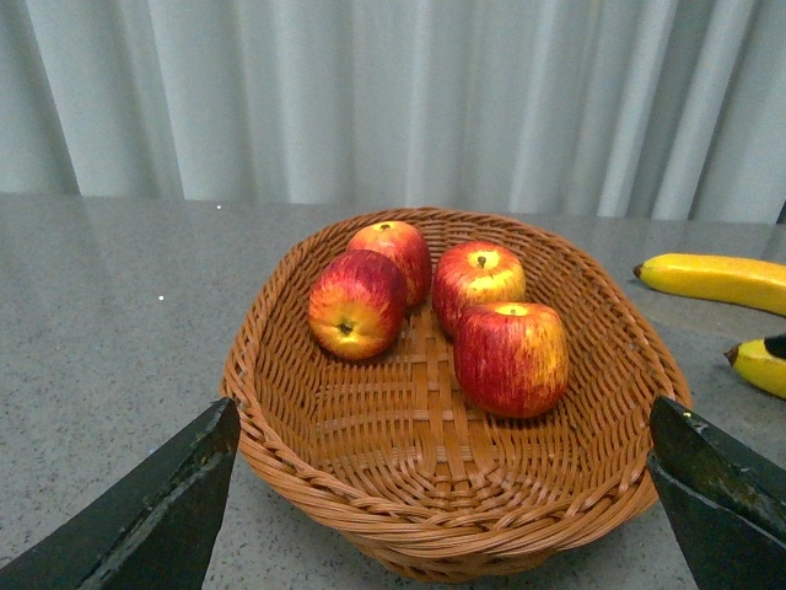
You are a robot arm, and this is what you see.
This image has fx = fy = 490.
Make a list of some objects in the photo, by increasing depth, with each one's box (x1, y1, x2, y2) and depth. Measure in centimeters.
- red apple: [453, 302, 570, 418], 26.1 cm
- brown wicker basket: [221, 208, 691, 581], 27.1 cm
- red apple: [308, 250, 407, 360], 31.2 cm
- yellow banana: [725, 334, 786, 398], 33.4 cm
- red apple: [432, 241, 526, 336], 34.3 cm
- red apple: [348, 220, 432, 307], 36.8 cm
- yellow banana: [634, 253, 786, 315], 43.1 cm

